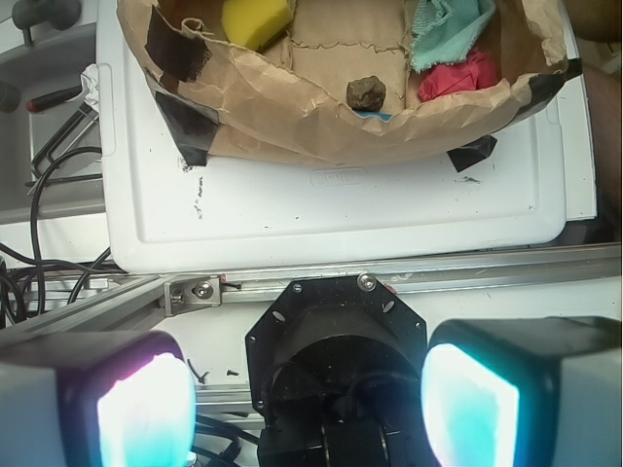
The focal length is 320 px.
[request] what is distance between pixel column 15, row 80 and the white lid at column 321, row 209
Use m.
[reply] Roughly 0.421 m.
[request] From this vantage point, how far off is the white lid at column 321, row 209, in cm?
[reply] I'd say 28.9 cm.
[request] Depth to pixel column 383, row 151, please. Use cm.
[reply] 17.7 cm from the camera.
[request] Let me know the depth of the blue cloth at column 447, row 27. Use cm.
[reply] 24.8 cm, roughly.
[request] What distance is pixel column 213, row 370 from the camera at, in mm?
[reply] About 324 mm from the camera.
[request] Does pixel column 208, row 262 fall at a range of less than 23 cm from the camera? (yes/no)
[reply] no
